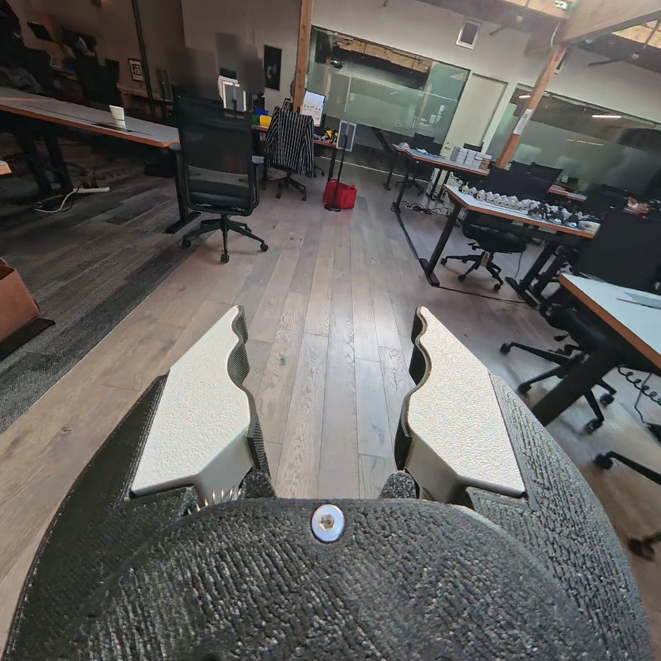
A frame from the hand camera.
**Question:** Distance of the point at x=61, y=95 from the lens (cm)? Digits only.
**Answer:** 406.5

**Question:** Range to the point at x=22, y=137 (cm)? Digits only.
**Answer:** 227.9

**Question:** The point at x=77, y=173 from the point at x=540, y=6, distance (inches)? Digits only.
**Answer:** 305.6

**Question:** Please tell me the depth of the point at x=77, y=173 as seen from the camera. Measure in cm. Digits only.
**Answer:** 313.9

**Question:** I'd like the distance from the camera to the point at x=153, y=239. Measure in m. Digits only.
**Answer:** 2.338

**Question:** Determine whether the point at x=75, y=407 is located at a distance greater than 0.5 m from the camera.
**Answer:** Yep.

